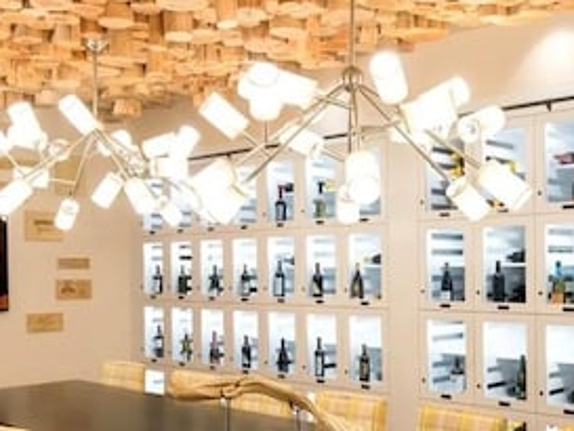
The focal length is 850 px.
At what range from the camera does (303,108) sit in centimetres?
289

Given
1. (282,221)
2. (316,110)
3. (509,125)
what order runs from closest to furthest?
(316,110)
(509,125)
(282,221)

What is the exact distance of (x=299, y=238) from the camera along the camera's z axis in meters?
5.77

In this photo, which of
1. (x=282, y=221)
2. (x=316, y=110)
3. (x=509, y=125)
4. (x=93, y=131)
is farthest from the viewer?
(x=282, y=221)

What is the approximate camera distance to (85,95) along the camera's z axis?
585 cm

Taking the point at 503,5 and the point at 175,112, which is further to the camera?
the point at 175,112

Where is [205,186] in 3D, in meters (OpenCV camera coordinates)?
(-0.28, -0.10, 2.95)

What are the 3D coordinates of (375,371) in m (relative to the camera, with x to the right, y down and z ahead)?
(0.58, 1.01, 5.43)

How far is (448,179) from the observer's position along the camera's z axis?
9.27 feet

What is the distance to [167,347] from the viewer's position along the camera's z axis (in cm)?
693

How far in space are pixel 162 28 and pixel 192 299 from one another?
2.97 meters

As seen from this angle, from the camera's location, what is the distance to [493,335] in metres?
4.76

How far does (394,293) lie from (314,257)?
91 cm

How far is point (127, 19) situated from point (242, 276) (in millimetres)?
2788

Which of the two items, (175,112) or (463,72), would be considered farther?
(175,112)

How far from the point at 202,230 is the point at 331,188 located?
1.24 metres

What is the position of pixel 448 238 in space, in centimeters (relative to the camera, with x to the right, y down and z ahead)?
(97, 14, 503)

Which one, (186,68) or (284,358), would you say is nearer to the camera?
(186,68)

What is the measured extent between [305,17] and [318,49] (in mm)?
494

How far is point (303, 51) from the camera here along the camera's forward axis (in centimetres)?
439

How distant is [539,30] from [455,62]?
0.53 m

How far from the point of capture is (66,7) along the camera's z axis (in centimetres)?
367

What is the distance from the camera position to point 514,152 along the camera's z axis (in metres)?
4.90
